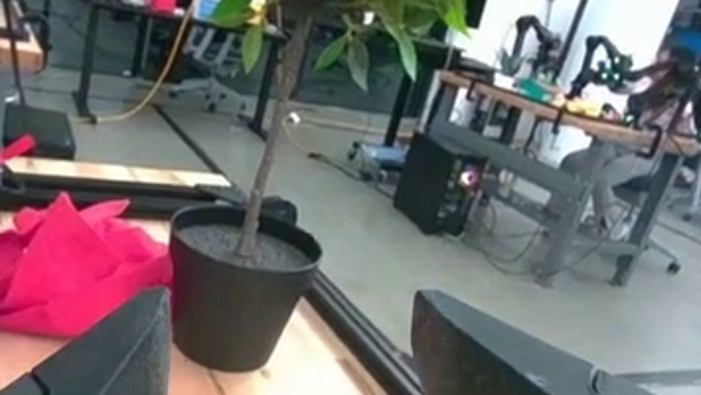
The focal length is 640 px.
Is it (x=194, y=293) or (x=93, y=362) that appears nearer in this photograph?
(x=93, y=362)

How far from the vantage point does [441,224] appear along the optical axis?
365.3cm

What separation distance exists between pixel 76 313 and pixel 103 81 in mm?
4897

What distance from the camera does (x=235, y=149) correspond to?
427.1 cm

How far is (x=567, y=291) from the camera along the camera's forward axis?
339.8 cm

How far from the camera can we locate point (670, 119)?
11.682ft

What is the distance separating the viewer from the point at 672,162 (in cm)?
372.9

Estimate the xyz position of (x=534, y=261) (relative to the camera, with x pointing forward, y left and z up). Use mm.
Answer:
(3657, -968, -347)

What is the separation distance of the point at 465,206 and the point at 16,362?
339.0 centimetres

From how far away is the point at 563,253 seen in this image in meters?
3.474

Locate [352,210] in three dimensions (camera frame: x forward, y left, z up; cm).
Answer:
(371.7, 0.3, -7.3)

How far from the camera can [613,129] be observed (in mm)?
3251

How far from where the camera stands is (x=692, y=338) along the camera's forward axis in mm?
3246

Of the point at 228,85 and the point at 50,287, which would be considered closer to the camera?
the point at 50,287

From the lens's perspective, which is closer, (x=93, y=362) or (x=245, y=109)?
(x=93, y=362)

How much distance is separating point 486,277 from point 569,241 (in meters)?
0.522

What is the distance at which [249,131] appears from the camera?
4.876m

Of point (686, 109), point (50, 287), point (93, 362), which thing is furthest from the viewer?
point (686, 109)

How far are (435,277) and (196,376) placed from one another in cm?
268.7

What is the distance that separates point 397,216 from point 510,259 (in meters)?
0.655

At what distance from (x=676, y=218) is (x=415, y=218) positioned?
9.464ft

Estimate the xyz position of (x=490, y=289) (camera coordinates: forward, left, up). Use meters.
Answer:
(3.141, -0.639, -0.430)

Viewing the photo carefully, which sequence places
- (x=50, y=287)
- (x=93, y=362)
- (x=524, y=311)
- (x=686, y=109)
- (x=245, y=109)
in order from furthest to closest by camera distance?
1. (x=245, y=109)
2. (x=686, y=109)
3. (x=524, y=311)
4. (x=50, y=287)
5. (x=93, y=362)
